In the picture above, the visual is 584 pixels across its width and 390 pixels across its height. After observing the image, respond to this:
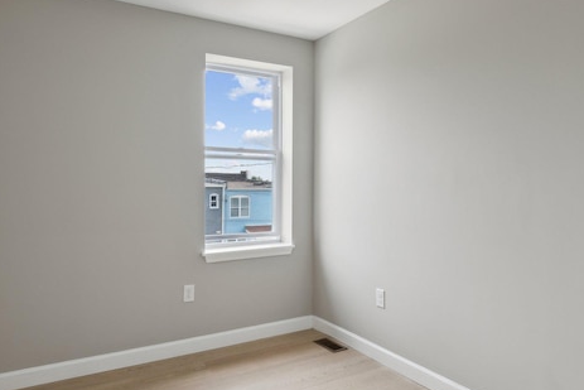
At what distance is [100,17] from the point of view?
294 centimetres

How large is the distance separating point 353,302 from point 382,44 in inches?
74.4

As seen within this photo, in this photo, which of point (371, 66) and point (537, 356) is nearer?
point (537, 356)

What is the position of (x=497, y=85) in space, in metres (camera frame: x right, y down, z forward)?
(1.07, -0.57, 2.21)

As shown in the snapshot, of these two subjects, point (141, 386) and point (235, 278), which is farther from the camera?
point (235, 278)

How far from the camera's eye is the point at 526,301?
2.07 m

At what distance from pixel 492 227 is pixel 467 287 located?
0.38 metres

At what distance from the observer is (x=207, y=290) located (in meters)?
3.33

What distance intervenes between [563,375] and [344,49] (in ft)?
8.41

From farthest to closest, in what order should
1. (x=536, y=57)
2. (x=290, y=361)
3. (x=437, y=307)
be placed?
(x=290, y=361) → (x=437, y=307) → (x=536, y=57)

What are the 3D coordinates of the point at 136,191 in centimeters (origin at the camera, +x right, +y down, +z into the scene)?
(-107, -3, 308)

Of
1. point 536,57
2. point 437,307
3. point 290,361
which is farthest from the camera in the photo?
point 290,361

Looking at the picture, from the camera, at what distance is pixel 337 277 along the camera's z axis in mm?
3492

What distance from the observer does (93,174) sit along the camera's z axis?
9.65 ft

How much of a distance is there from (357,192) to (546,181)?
1.45 metres

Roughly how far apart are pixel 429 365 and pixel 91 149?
255 cm

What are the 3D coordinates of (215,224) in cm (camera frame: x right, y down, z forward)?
(-61, 23, 351)

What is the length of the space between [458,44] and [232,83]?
1.86 metres

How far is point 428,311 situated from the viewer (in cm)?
263

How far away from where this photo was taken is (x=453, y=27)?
2440mm

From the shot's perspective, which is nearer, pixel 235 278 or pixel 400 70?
pixel 400 70

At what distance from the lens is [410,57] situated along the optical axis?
2.75 meters

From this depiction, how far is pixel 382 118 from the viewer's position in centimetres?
299
